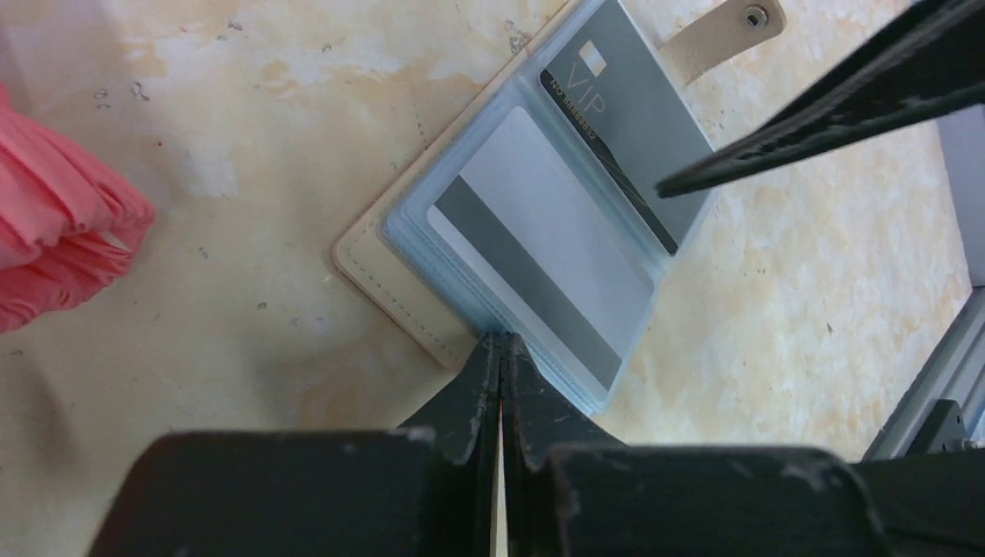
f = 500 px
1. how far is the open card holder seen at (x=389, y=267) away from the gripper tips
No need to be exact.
4 centimetres
